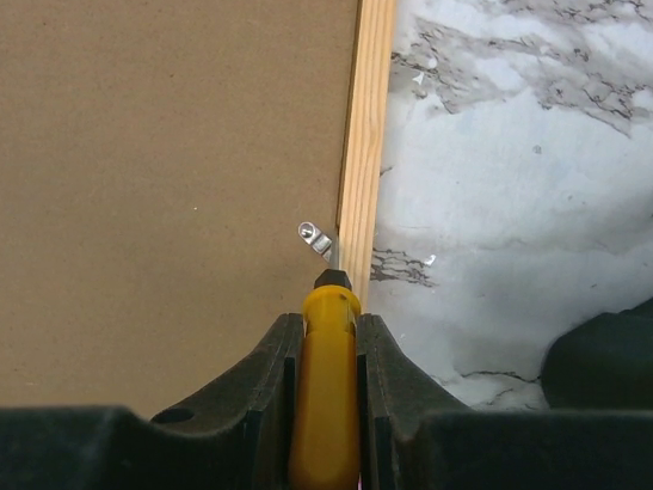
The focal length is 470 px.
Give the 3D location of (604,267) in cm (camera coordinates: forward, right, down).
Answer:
(22.1, 13.6, 1.1)

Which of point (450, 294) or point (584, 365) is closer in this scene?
point (584, 365)

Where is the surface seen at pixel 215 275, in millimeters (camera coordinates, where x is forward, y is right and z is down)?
(207, -48, 13)

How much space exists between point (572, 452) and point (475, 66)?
219 millimetres

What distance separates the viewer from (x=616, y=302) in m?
0.221

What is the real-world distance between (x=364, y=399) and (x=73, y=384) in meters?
0.158

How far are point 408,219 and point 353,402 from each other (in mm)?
127

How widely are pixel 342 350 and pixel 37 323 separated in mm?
154

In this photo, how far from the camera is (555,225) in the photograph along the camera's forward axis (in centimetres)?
22.0

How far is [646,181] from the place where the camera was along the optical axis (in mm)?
221

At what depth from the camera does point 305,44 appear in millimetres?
210

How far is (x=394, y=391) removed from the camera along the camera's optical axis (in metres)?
0.083

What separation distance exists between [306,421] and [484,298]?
14.4cm

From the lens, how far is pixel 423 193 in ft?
0.718

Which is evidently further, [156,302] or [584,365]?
[156,302]

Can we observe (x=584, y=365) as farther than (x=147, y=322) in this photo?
No

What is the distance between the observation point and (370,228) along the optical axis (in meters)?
0.207

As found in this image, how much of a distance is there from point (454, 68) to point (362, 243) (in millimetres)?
93

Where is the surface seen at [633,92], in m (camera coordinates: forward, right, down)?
(0.220, 0.149, -0.074)

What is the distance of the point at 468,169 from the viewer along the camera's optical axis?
21.9cm

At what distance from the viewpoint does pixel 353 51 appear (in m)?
0.210
